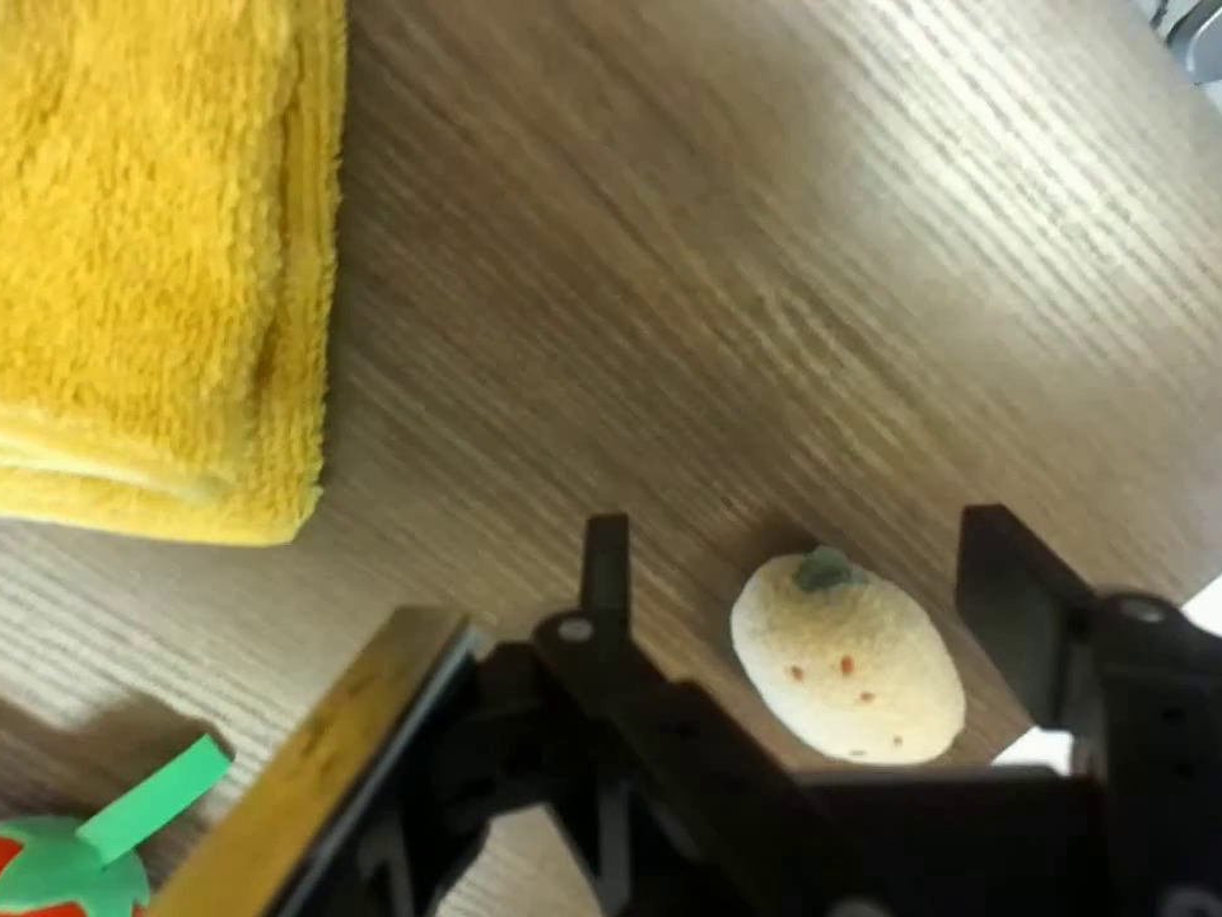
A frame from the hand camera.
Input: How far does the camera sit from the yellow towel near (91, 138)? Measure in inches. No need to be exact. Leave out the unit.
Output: 7
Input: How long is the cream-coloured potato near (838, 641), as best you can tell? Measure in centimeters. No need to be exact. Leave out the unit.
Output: 6
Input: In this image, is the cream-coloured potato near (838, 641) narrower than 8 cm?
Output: Yes.
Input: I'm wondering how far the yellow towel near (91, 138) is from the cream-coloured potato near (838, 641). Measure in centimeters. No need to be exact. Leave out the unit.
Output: 17
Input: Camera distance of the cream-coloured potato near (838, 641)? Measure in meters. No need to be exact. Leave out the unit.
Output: 0.20
